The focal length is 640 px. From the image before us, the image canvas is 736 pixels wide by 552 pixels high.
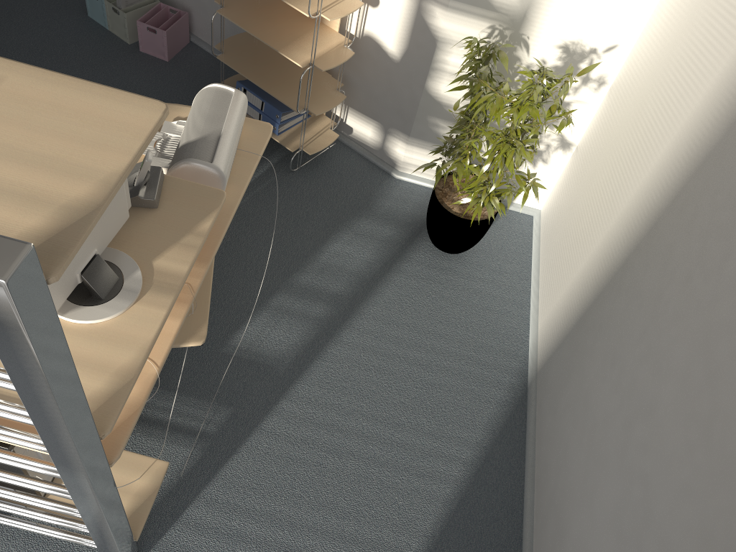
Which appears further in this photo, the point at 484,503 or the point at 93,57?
the point at 93,57

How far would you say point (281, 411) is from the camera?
2500 millimetres

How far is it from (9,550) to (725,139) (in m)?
2.48

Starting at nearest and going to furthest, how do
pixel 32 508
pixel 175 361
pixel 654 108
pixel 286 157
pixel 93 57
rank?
1. pixel 32 508
2. pixel 654 108
3. pixel 175 361
4. pixel 286 157
5. pixel 93 57

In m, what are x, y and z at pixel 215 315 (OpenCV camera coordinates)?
(-0.65, 0.17, 2.72)

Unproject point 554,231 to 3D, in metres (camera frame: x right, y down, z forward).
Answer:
(0.91, -0.22, 3.12)

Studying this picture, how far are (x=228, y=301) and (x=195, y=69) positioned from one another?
1.67 meters

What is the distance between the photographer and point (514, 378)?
2.80 m

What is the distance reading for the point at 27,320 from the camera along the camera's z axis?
37.0 inches

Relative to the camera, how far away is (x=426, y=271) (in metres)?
3.09

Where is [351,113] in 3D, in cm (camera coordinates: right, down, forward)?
(-9, -87, 343)

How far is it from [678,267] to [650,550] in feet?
2.51

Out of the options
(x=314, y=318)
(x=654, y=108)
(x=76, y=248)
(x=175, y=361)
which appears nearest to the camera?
(x=76, y=248)

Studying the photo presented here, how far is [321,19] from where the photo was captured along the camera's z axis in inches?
122

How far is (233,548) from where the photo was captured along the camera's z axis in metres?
2.16

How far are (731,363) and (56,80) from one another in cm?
157

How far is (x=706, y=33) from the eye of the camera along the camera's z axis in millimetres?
2041

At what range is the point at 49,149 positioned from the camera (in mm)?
1132

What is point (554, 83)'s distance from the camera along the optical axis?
2405 millimetres

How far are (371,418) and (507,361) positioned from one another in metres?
0.70

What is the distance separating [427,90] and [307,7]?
69 cm

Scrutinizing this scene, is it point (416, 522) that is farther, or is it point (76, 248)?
point (416, 522)

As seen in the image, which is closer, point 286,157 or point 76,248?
point 76,248
